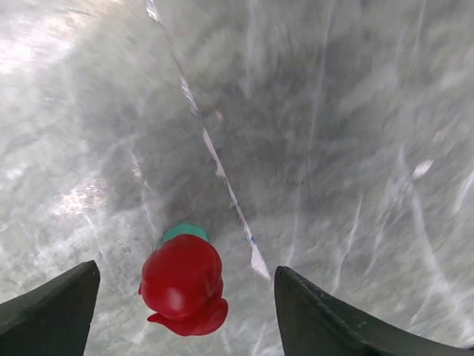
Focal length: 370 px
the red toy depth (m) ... 0.141
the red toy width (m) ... 0.034
